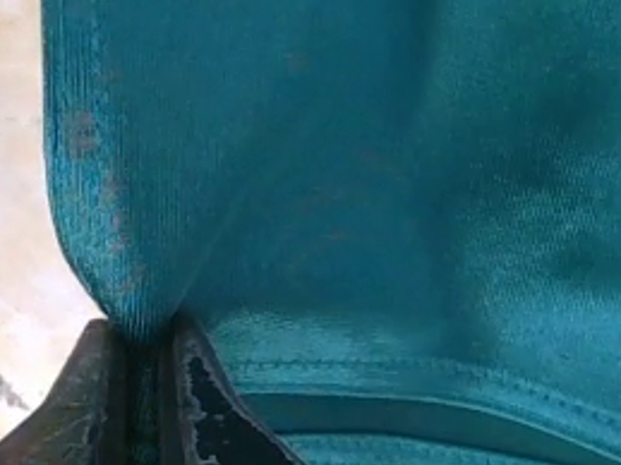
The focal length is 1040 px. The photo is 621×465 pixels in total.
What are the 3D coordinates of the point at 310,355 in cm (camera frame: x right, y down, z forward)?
(-0.1, 1.9, 16.3)

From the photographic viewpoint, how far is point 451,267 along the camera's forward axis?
0.562 feet

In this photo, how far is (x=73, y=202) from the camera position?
12.7 centimetres

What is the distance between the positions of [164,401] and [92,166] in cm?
3.2

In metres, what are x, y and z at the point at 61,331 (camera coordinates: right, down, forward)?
(-0.056, 0.022, 0.229)

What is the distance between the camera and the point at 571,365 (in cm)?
17.2

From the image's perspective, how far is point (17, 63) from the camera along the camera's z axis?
0.210 m

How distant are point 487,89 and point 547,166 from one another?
15 millimetres

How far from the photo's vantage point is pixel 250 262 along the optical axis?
0.147 metres

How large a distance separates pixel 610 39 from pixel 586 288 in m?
0.038

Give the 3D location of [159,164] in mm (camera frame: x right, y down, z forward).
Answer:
(-19, -9, 128)

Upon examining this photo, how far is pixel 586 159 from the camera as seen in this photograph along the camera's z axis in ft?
0.534

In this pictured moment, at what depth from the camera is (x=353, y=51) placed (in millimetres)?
155

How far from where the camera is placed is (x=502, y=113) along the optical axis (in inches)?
6.54

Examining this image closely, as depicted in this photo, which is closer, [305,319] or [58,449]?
[58,449]

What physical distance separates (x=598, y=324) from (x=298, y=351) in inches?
1.85

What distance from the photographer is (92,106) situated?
121 mm

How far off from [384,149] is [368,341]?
0.031m
